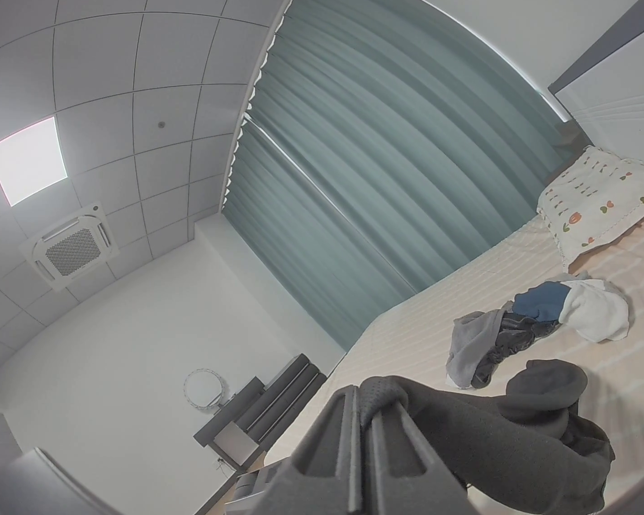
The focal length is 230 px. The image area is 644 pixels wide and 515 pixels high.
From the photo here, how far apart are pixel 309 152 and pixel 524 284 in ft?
6.44

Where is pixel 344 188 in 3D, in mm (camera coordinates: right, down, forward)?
(189, -607, 2011)

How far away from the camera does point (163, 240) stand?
2.98 metres

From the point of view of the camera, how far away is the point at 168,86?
1505 mm

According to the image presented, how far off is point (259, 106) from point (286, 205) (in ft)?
3.56

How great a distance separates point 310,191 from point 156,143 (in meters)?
1.57

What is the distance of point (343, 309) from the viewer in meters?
2.79

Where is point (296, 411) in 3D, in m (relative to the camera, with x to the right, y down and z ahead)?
(-0.351, 1.829, 2.504)

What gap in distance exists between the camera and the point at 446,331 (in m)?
0.88

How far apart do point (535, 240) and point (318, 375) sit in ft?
9.33

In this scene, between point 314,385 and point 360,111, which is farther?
point 314,385

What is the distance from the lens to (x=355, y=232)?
7.065ft

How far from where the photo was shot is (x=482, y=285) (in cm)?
90.8

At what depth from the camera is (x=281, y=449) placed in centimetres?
106.8

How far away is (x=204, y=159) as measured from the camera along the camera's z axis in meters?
2.50

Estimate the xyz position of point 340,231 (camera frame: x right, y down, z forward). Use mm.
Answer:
(175, -254, 2263)

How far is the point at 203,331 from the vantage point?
2.91 meters

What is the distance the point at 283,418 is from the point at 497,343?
2.71 metres

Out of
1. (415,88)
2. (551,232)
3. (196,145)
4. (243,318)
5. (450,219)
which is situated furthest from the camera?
(243,318)

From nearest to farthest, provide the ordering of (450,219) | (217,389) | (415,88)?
(415,88) → (450,219) → (217,389)

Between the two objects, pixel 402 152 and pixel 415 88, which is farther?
pixel 402 152

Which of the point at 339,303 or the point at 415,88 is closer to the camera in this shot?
the point at 415,88

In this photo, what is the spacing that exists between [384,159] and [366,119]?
336mm
